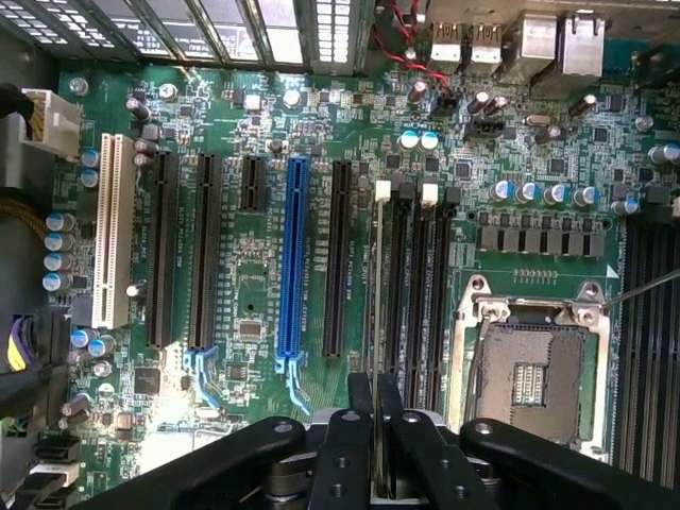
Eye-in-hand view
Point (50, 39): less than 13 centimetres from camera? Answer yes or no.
no
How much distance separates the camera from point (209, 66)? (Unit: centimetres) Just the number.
19.6
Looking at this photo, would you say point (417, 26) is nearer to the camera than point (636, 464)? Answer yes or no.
yes
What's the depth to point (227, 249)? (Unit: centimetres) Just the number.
19.8
